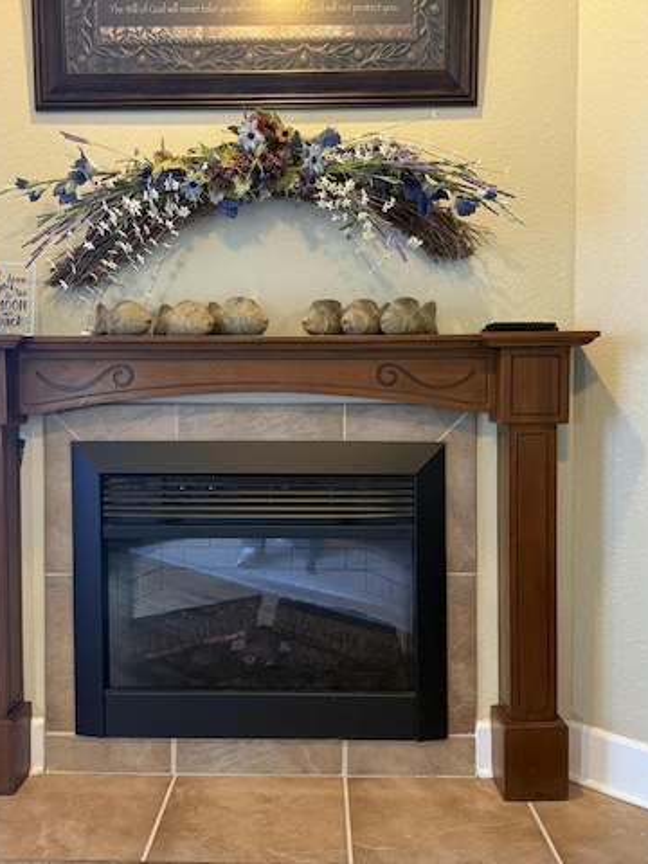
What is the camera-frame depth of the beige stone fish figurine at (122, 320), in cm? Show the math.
Edge pixels: (94, 318), (152, 318)
Real span across the line of sight ≈ 14.2 cm
Apparent span = 152 − 94 = 58 px
Focal length ≈ 750 px
Distance = focal length × real span / apparent span = 750 × 14.2 / 58 = 183.6 cm
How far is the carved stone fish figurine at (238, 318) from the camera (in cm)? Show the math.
Edge pixels: (211, 315), (266, 316)
Real span across the line of sight ≈ 13.4 cm
Apparent span = √((266 − 211)² + (316 − 315)²) = 55 px
Distance = focal length × real span / apparent span = 750 × 13.4 / 55 = 182.7 cm
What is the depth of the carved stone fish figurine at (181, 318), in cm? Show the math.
Edge pixels: (152, 322), (216, 322)
Real span across the line of sight ≈ 15.4 cm
Apparent span = 216 − 152 = 64 px
Distance = focal length × real span / apparent span = 750 × 15.4 / 64 = 180.5 cm
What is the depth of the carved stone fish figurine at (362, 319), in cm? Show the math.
Edge pixels: (341, 316), (380, 316)
Real span across the line of sight ≈ 9.4 cm
Apparent span = 380 − 341 = 39 px
Distance = focal length × real span / apparent span = 750 × 9.4 / 39 = 180.8 cm
